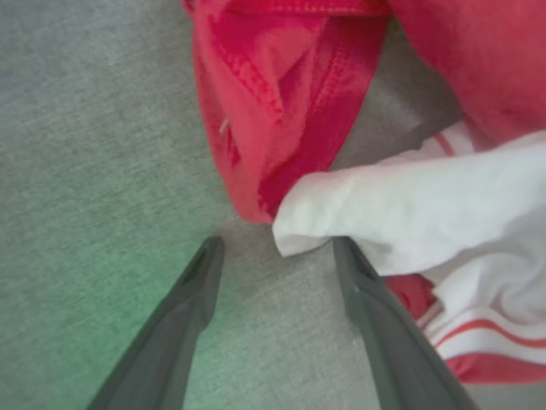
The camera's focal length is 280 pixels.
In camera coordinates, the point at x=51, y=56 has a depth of 4.1 in.
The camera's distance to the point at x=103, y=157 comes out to 4.3 in.
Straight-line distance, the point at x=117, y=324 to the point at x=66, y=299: 0.8 in.
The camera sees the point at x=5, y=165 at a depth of 4.0 in.
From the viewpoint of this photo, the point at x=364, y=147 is 4.6 in away.
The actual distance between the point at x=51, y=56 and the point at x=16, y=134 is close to 1.3 in.
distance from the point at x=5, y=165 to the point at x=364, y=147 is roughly 5.5 in
